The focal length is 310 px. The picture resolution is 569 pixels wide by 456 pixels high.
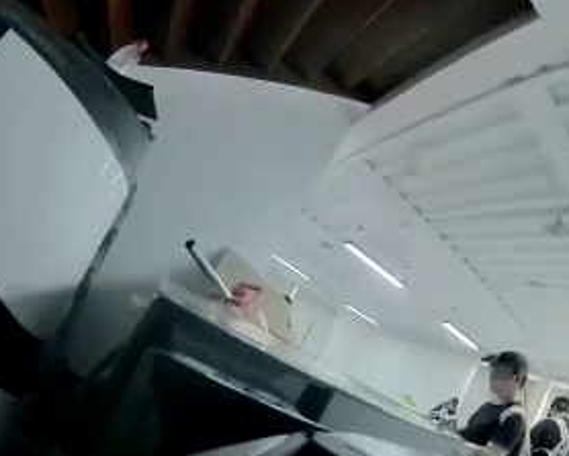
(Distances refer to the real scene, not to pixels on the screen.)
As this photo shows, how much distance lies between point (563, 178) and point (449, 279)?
2.81 metres

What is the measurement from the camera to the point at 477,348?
5544mm

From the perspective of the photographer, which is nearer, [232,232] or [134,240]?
[134,240]

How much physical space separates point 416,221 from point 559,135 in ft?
6.50

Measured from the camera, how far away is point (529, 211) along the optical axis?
2.25m

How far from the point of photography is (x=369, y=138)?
2.33 metres

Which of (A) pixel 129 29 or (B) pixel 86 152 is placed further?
(A) pixel 129 29

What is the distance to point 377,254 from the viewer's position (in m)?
4.71

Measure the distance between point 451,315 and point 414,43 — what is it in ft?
16.69

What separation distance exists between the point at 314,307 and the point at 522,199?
4567mm

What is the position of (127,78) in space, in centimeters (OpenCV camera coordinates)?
(-29.7, -29.3, 55.8)

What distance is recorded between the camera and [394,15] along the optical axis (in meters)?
1.41

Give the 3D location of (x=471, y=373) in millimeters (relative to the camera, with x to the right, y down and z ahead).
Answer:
(4059, 3026, 5481)

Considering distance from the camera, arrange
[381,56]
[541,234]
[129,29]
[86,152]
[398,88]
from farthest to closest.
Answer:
[541,234], [398,88], [381,56], [129,29], [86,152]

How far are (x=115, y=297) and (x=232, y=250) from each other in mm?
702

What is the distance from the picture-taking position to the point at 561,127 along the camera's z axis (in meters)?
1.46

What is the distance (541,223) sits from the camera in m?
2.25

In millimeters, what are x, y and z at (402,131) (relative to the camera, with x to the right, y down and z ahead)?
(804, -692, 2082)

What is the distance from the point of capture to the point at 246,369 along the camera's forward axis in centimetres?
26.8

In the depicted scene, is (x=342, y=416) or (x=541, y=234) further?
(x=541, y=234)

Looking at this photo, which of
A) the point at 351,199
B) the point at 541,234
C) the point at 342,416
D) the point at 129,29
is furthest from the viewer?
the point at 351,199

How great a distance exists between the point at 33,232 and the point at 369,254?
4.71 m

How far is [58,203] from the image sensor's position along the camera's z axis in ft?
1.26
